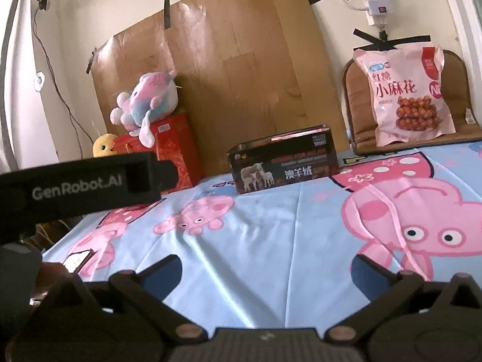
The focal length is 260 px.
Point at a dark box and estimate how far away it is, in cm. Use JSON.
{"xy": [303, 154], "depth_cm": 45.4}
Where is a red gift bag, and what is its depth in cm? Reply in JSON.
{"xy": [174, 145], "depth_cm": 62.2}
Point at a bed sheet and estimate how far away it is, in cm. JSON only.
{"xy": [267, 258], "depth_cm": 28.6}
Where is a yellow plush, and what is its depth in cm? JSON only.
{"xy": [102, 147], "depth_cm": 65.0}
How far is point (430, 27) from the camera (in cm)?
47.4
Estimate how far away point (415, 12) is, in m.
0.47
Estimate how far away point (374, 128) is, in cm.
60.8
